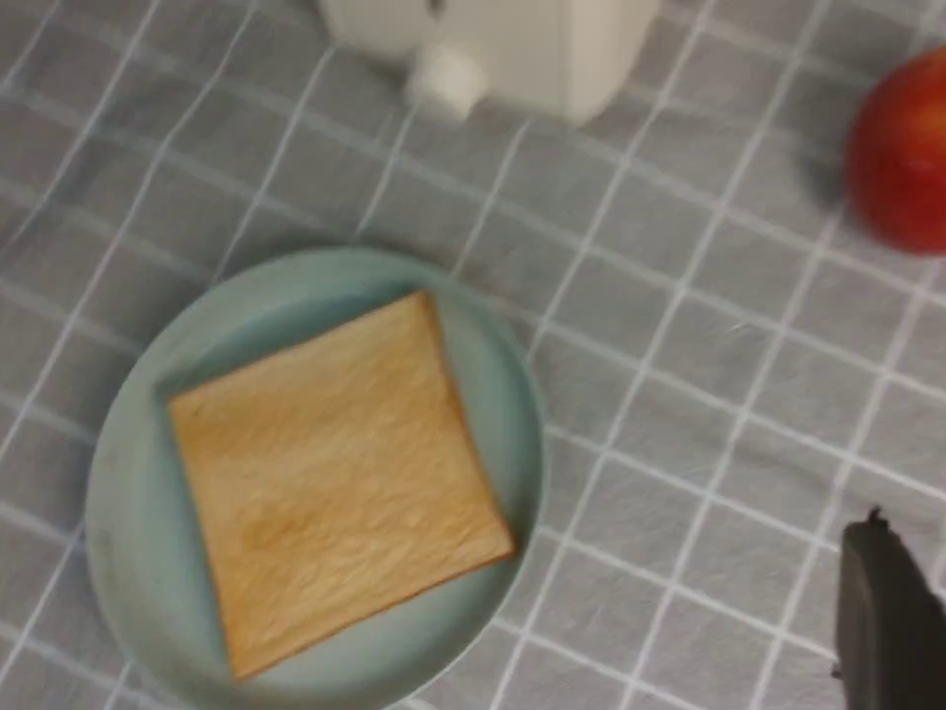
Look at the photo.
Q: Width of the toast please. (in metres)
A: 0.109
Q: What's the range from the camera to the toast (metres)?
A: 0.347
